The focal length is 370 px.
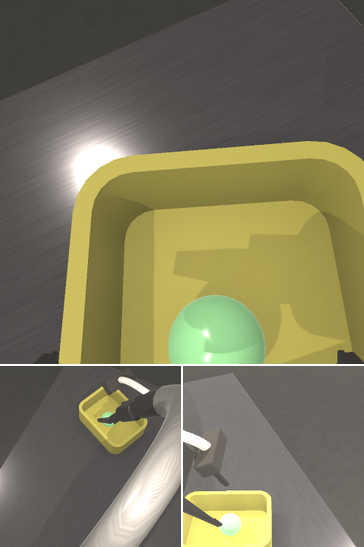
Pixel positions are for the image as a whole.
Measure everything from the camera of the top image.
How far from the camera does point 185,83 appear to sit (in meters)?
0.234

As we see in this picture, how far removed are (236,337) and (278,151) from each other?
74 millimetres

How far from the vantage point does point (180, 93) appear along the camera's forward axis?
9.10 inches

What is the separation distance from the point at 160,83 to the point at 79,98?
0.053 meters

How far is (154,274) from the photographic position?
0.187m

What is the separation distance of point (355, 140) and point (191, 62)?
11.2 cm

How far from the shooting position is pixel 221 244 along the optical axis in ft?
0.617

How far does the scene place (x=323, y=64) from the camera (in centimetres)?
22.6

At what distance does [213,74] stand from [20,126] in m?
0.127

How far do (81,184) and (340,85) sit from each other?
16.5 centimetres

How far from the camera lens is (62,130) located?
0.232 meters

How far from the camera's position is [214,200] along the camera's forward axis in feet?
0.620

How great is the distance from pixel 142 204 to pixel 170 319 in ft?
0.190

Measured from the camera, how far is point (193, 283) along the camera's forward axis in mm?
182

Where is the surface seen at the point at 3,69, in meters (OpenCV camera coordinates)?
(-0.680, -0.429, 1.420)

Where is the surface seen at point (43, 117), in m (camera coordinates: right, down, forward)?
(-0.089, -0.041, 0.238)

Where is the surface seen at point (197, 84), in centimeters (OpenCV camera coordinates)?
(1.0, -6.1, 23.2)

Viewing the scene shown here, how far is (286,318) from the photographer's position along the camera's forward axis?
6.72 inches

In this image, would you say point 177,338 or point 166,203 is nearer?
point 177,338
